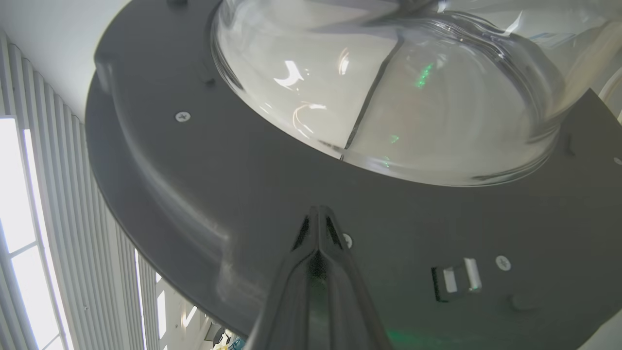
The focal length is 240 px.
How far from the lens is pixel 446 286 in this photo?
11.6cm

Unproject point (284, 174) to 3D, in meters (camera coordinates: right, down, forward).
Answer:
(-0.015, -0.012, 0.140)

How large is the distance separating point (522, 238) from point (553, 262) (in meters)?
0.020

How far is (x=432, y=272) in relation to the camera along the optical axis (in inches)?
4.70

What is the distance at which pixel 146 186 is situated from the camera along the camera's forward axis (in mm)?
127

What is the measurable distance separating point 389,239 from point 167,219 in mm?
115

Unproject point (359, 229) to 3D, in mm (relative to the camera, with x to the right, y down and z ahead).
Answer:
(26, 18, 126)

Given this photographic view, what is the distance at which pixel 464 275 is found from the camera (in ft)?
0.392

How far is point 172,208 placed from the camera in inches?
4.78

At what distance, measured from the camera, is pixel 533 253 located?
132 millimetres

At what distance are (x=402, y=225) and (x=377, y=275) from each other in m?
0.033

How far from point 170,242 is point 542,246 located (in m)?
0.207

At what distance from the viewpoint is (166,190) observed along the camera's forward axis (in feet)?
0.409

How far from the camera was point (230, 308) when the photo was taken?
0.103 m

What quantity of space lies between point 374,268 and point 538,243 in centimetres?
10.6

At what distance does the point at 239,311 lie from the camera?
102 mm

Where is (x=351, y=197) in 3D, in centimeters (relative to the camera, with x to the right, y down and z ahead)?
(2.4, 0.1, 13.7)
